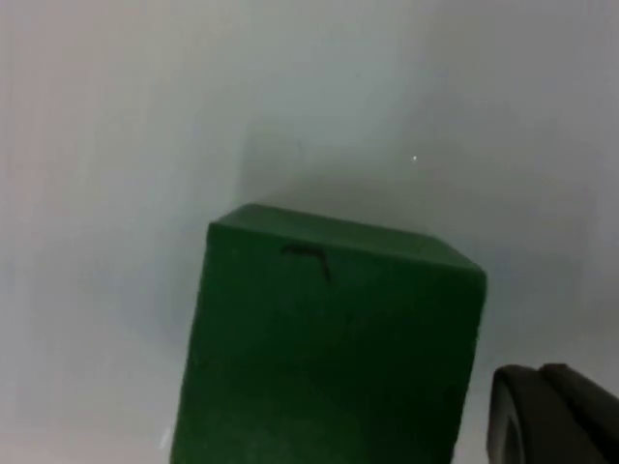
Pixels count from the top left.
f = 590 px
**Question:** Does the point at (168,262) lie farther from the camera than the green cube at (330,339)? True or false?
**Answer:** true

